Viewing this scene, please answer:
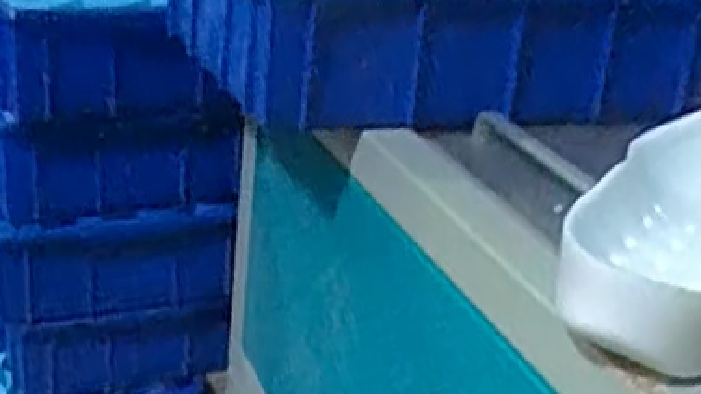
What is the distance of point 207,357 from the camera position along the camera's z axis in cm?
113.3

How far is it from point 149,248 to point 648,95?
1.614 ft

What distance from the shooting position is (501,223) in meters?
0.793

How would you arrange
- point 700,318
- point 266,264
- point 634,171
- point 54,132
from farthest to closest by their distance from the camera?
point 266,264 > point 54,132 > point 634,171 > point 700,318

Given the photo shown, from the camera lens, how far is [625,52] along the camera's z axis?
79.9cm

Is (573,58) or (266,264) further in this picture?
(266,264)

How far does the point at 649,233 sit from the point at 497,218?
26.6 cm

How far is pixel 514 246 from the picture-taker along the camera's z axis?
792 millimetres

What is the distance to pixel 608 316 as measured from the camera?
0.466 metres

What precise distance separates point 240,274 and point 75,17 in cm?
29.7

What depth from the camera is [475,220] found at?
0.797m

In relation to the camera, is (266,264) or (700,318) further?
(266,264)

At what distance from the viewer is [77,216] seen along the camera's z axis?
0.973 m

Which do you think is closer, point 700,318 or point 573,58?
point 700,318

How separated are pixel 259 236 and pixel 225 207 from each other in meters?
0.119

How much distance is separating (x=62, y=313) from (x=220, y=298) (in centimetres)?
15.6

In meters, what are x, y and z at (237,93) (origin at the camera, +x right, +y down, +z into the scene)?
(-0.086, -0.078, 0.799)

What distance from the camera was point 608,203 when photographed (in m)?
0.524

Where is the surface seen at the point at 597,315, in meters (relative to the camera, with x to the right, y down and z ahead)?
(0.112, 0.053, 0.467)

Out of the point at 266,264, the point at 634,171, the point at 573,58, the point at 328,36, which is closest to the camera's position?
the point at 634,171

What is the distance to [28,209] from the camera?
97.3 cm

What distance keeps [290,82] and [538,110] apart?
190 mm

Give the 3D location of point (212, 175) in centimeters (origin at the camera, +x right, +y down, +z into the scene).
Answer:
(-13.5, -2.1, 103.8)
